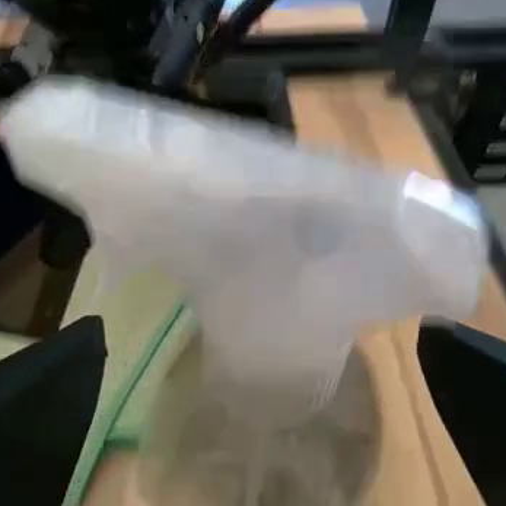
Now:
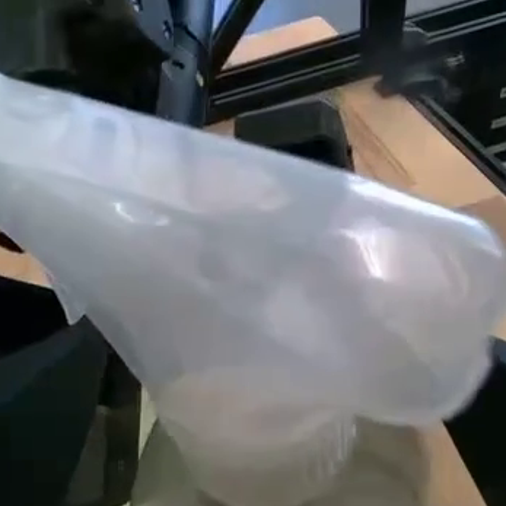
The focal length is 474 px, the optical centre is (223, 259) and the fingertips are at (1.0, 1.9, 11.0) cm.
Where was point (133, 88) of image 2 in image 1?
[134, 23]
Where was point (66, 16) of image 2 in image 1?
out of view
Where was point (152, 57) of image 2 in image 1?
[155, 4]
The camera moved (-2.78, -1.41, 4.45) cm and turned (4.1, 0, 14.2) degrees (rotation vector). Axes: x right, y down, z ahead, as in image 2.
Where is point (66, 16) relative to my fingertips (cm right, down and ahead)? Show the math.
Match in image 1: out of view, so can't triangulate
Estimated depth ≈ 14.3 cm
Right of the camera = (x − centre x) × depth / focal length = (66 − 223) × 14.3 / 474 = -4.7 cm
Down from the camera = (y − centre y) × depth / focal length = (16 − 259) × 14.3 / 474 = -7.3 cm
Offset = (right, down, depth) − fingertips = (-4.7, -7.3, 14.3) − (1.0, 1.9, 11.0) = (-5.7, -9.2, 3.3) cm
Is that point where the fingertips would close? no
